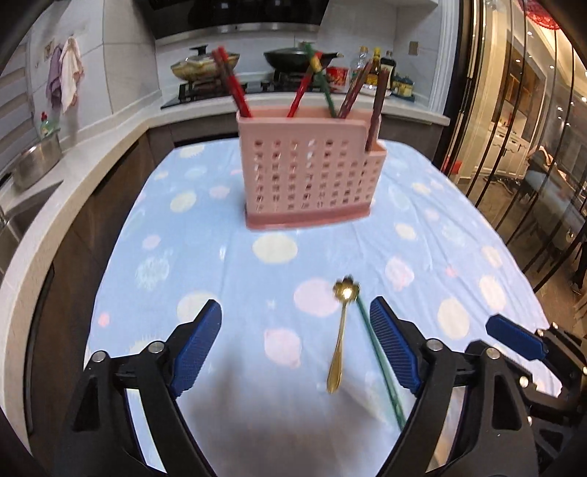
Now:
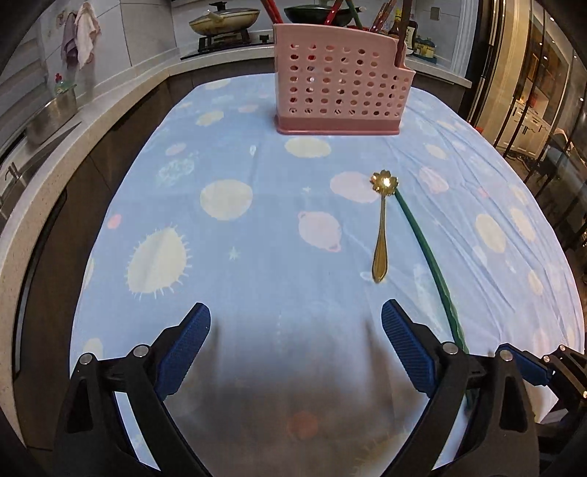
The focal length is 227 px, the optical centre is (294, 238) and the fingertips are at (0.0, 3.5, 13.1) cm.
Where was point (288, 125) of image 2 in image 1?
[256, 221]
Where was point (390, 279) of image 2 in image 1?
[342, 388]
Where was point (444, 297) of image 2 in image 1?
[392, 397]
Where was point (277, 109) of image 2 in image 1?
[246, 202]
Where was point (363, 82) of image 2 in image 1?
[331, 174]
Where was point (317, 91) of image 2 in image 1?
[284, 188]
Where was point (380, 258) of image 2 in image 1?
[334, 370]
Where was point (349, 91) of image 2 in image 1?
[316, 184]
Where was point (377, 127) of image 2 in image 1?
[347, 212]
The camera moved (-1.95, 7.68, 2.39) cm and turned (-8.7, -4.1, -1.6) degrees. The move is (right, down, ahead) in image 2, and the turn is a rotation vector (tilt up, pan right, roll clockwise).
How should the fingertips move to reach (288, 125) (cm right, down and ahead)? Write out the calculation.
Same point in image 1: (256, 221)
Lens distortion: too large to triangulate
Depth by eye ≈ 26.4 cm
Right of the camera ≈ -0.8 cm
Down from the camera ≈ -14.4 cm
From the fingertips = (right, down, depth) − fingertips = (-0.8, -14.4, 26.4) − (0.0, 3.5, 13.1) = (-0.8, -17.9, 13.3) cm
Between the fingers? no
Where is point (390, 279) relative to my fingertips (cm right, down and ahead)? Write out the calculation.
Same point in image 1: (342, 388)
Lens distortion: too large to triangulate
Depth by eye ≈ 15.6 cm
Right of the camera ≈ 7.2 cm
Down from the camera ≈ 3.0 cm
From the fingertips = (right, down, depth) − fingertips = (7.2, 3.0, 15.6) − (0.0, 3.5, 13.1) = (7.2, -0.5, 2.5) cm
Between the fingers? no
